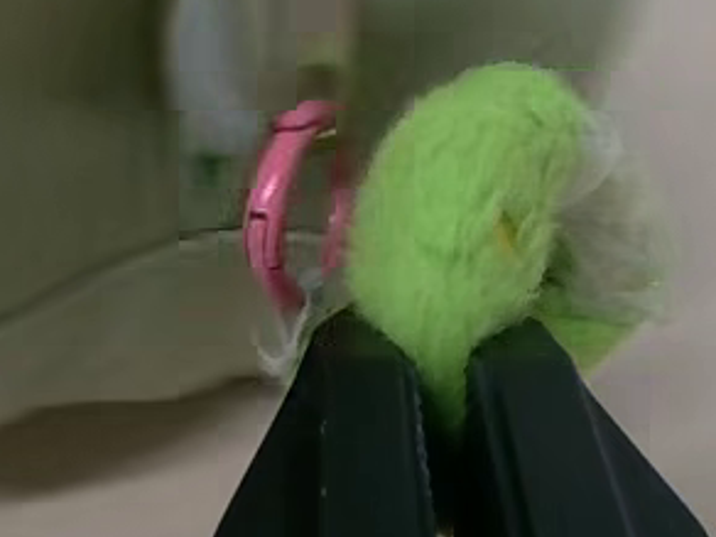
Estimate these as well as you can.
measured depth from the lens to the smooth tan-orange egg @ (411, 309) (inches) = no smooth tan-orange egg in this image
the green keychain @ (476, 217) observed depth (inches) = 3
